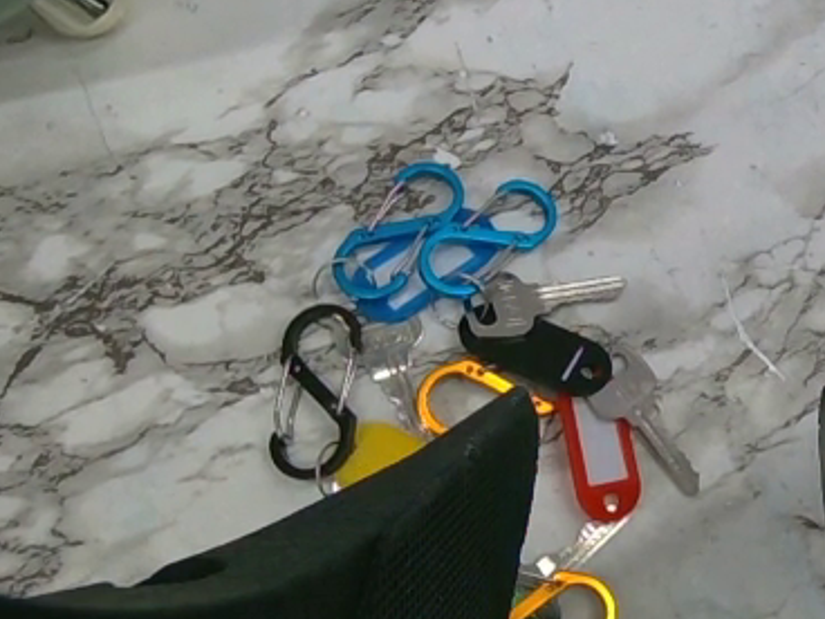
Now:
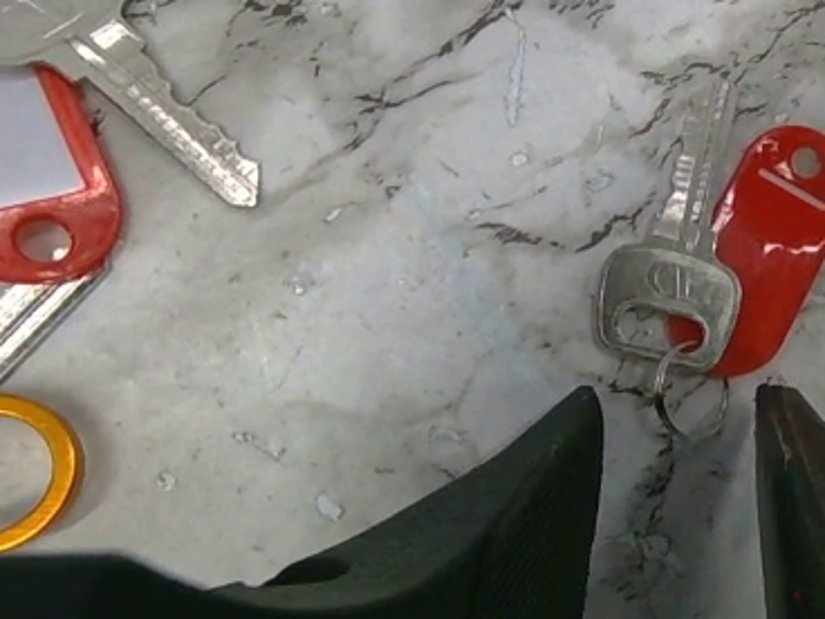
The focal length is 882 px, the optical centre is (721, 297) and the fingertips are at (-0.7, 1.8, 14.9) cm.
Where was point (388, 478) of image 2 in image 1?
out of view
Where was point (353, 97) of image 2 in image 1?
[742, 444]
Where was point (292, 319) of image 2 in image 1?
[705, 556]
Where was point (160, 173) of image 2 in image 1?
[655, 473]
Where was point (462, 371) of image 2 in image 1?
[782, 594]
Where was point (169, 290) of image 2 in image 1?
[651, 533]
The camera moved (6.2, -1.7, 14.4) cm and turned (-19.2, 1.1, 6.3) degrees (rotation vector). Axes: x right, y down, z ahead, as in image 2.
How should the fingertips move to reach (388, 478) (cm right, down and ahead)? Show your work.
Same point in image 1: out of view, so can't triangulate
Depth by eye ≈ 14.3 cm
Right of the camera = (x - centre x) * depth / focal length = (388 - 721) * 14.3 / 882 = -5.4 cm
Down from the camera = (y - centre y) * depth / focal length = (478 - 297) * 14.3 / 882 = 2.9 cm
From the fingertips = (right, down, depth) - fingertips = (-5.4, 2.9, 14.3) - (-0.7, 1.8, 14.9) = (-4.7, 1.1, -0.6) cm
Between the fingers? maybe
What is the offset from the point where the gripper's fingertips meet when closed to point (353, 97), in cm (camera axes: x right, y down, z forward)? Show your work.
Same point in image 1: (742, 444)
Lens distortion: small
Corrected for the turn = (742, 444) rotated by (19.2, -1.1, -6.3) degrees = (725, 144)
Disparity in x = 725 - 353 = 372 px
Pixels from centre = 725 - 721 = 4 px
Depth = (focal length * move right - pixels from centre * move ahead) / disparity = (882 * 6.2 - 4 * 14.4) / 372 = (5468.4 - 57.6) / 372 = 5410.8 / 372 = 14.5 cm
Right of the camera = (x - centre x) * depth / focal length = (353 - 721) * 14.5 / 882 = -6.0 cm
Down from the camera = (y - centre y) * depth / focal length = (97 - 297) * 14.5 / 882 = -3.3 cm
From the fingertips = (right, down, depth) - fingertips = (-6.0, -3.3, 14.5) - (-0.7, 1.8, 14.9) = (-5.3, -5.1, -0.4) cm
Between the fingers? no
